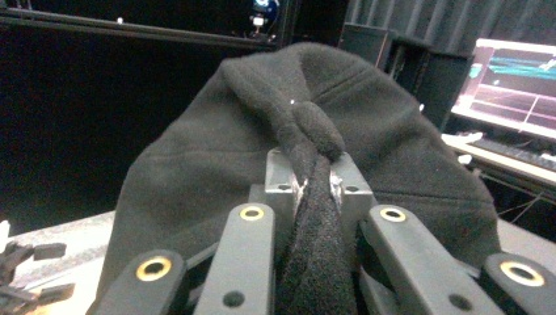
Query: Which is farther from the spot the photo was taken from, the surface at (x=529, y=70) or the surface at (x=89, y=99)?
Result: the surface at (x=529, y=70)
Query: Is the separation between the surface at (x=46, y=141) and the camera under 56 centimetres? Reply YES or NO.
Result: NO
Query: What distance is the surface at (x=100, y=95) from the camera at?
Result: about 95 centimetres
